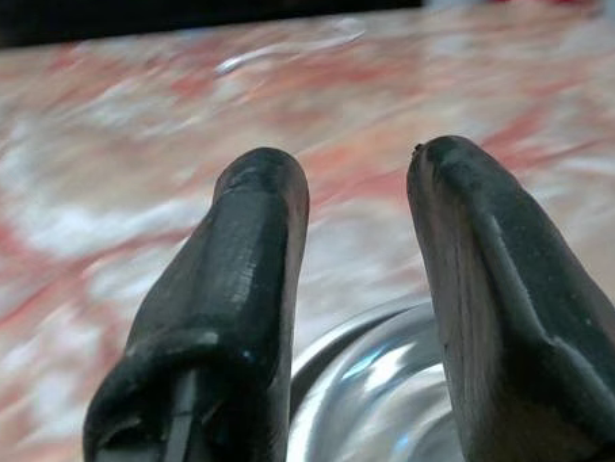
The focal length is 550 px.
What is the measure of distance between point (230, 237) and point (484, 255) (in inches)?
1.15

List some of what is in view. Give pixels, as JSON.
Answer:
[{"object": "bowl", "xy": [384, 430]}]

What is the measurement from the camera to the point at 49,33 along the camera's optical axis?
37.46 inches

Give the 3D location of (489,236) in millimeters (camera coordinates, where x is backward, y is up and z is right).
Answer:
(-63, -1, 22)

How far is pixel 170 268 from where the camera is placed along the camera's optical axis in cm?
6.3

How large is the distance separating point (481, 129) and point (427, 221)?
29.5cm

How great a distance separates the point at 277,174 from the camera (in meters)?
0.080

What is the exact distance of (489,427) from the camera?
0.202ft

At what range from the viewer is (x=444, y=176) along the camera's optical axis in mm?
78

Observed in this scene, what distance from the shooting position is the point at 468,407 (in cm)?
6.7

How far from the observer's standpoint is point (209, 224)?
0.066 m

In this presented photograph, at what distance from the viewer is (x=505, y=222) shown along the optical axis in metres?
0.062

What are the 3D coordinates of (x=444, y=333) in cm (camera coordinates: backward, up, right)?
(-8.5, -1.6, 2.2)

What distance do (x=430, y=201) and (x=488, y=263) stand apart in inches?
1.10

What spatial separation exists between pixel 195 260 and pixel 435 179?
40 mm
